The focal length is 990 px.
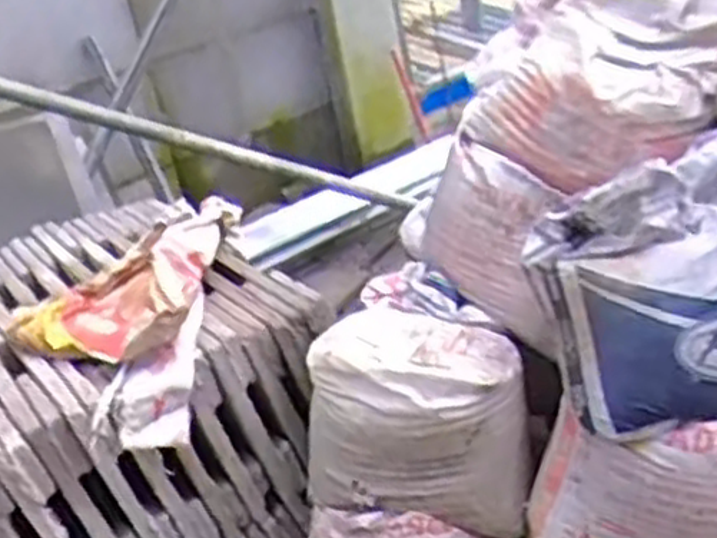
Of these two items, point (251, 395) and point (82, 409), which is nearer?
point (82, 409)

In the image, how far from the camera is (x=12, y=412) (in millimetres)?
1450

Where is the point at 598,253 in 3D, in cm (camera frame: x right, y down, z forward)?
(32.8, -2.1, 133.3)

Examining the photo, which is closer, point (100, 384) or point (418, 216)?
point (100, 384)

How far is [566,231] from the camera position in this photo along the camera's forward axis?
140.1cm

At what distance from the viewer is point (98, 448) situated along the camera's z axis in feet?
4.635

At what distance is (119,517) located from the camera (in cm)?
150.0

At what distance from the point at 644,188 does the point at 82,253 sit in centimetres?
110.0

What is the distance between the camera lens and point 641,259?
51.07 inches

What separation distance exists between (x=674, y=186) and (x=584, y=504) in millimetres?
452

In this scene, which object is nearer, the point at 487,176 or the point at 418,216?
the point at 487,176

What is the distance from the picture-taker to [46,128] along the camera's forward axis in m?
2.690

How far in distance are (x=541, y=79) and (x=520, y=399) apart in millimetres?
496

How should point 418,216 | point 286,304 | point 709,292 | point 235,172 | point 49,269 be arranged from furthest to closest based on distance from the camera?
point 235,172
point 418,216
point 49,269
point 286,304
point 709,292

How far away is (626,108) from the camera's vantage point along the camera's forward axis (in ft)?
4.603

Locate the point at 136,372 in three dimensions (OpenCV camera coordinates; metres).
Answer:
(-0.325, 0.152, 1.463)

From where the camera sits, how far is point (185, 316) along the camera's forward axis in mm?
1542

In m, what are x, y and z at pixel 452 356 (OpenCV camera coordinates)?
(0.142, 0.132, 1.479)

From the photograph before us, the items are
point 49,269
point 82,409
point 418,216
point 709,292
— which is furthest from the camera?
point 418,216

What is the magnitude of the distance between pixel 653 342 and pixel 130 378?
74.2 cm

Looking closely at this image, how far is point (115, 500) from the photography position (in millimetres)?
1480

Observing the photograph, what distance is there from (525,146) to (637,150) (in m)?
0.176

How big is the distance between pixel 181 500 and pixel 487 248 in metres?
0.614
